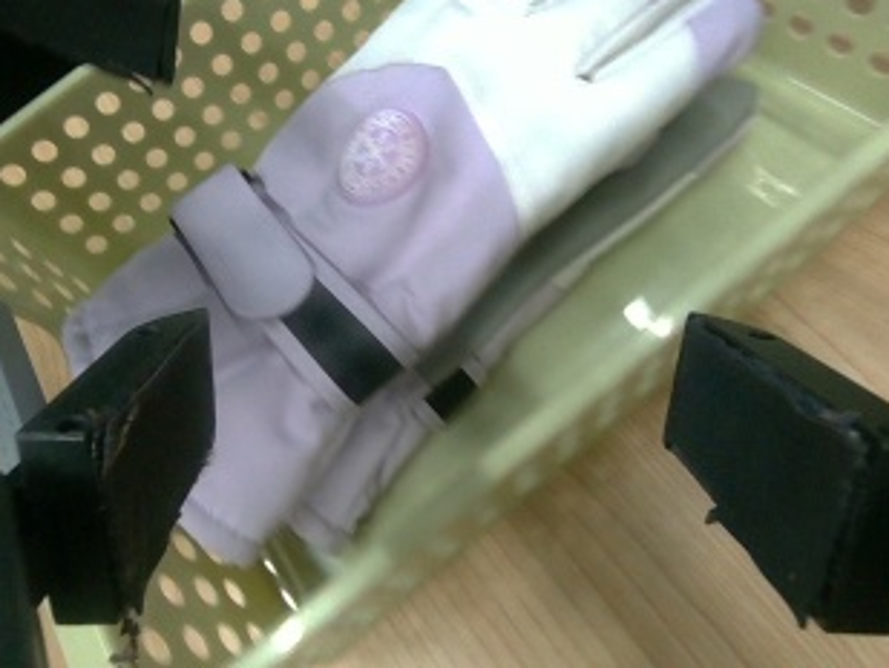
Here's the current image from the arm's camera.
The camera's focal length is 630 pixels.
- Planning a pinch grasp on the round embossed badge: how wide is it?
A) 0.029 m
B) 0.019 m
- A) 0.029 m
- Say the depth of the round embossed badge.
A) 0.084 m
B) 0.182 m
- B) 0.182 m
- Give me the depth of the glove located at (516, 82).
A) 0.120 m
B) 0.181 m
C) 0.271 m
- B) 0.181 m
